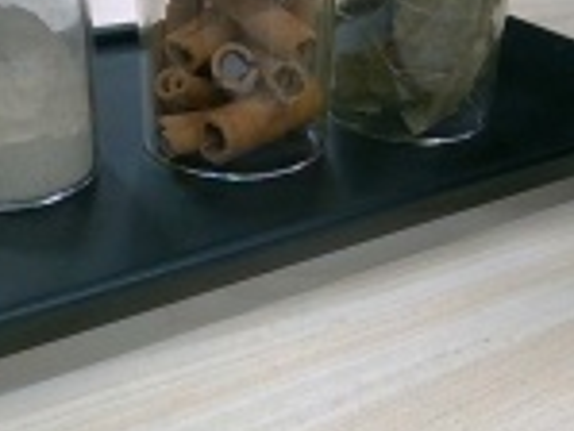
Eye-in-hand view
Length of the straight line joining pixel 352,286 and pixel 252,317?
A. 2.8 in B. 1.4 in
B.
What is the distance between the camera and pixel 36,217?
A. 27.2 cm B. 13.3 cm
A.
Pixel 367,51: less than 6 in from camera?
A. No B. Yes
A.
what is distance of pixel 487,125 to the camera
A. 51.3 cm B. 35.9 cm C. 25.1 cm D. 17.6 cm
B.
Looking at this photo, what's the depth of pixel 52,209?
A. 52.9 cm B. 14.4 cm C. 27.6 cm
C.
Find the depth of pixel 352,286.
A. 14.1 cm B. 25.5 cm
B.
